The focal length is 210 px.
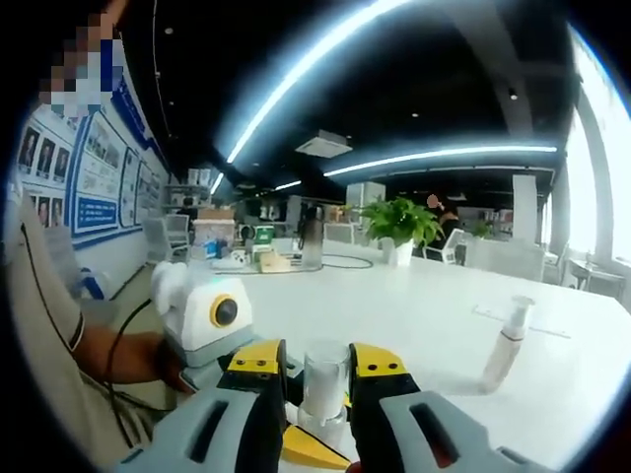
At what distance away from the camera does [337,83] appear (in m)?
2.15

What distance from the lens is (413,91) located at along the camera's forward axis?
2029 millimetres

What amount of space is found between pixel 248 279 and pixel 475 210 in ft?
19.33

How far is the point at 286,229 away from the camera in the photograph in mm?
5741

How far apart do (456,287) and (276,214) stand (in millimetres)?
5536

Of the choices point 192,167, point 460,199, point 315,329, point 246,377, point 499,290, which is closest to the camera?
point 246,377

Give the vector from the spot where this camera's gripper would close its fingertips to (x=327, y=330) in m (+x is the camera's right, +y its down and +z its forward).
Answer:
(-0.005, 0.098, 0.220)

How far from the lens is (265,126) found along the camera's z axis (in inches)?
133.97

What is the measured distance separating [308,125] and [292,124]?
28.8cm

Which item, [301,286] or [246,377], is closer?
[246,377]

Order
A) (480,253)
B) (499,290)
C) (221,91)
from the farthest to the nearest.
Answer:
1. (221,91)
2. (480,253)
3. (499,290)

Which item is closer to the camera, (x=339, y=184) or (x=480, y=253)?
(x=480, y=253)

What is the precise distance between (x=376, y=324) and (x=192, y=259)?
775 millimetres

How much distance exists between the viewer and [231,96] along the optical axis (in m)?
2.34

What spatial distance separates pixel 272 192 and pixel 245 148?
5.430 feet

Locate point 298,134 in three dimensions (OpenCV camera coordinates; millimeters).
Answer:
(-509, -2139, 3705)

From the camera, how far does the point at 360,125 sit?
3.19 m

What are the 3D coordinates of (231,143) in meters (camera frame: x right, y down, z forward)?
(-2.059, -2.220, 3.942)

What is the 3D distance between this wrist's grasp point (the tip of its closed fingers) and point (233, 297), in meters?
0.09

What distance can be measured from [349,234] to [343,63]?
2.31 m

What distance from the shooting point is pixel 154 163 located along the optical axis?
9.634 feet

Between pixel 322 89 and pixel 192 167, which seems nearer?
pixel 322 89

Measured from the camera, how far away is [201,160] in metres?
4.41

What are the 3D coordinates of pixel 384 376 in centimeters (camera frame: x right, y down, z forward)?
(2.4, 5.3, 6.9)

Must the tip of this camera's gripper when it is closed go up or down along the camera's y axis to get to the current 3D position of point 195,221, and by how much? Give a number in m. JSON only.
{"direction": "up", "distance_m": 0.175}

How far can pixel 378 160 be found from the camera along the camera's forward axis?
4495 mm

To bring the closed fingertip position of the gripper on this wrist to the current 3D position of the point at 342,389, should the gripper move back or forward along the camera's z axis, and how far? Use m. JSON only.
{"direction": "back", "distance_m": 0.035}
